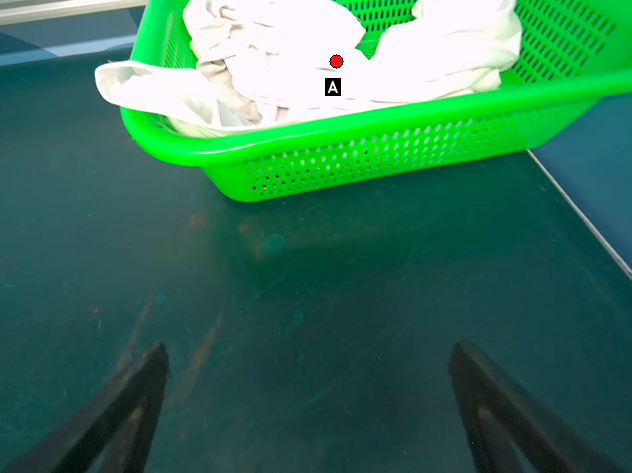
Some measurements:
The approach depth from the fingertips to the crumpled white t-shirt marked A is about 0.26 m.
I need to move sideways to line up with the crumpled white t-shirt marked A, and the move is 0.04 m to the right.
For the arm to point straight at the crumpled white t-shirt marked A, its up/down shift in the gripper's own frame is 0.07 m up.
